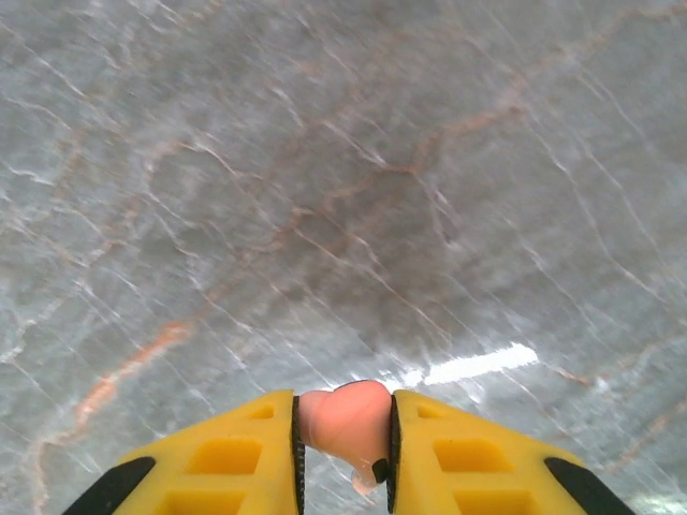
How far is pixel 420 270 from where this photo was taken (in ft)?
0.38

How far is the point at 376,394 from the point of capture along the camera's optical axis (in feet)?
0.29

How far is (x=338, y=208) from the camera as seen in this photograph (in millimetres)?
115

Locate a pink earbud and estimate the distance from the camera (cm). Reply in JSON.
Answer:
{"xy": [340, 418], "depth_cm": 8.6}

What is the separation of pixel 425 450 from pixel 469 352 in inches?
2.35

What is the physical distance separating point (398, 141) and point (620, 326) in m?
0.08

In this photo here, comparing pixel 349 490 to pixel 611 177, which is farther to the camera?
pixel 349 490

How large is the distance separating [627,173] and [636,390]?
6.2 centimetres

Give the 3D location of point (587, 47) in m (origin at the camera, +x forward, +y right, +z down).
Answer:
(0.102, 0.059, -0.050)

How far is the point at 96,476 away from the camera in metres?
0.14

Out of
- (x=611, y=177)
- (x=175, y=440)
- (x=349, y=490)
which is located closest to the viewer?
(x=175, y=440)

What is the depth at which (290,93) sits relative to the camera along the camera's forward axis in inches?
4.33

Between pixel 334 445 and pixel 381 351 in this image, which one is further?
pixel 381 351

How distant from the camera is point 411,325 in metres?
0.12

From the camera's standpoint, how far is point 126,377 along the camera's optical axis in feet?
0.43

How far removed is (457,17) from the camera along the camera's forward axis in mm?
103

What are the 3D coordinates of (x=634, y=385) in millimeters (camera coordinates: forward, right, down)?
(119, 82, 38)

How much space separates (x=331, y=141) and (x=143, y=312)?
0.252 feet
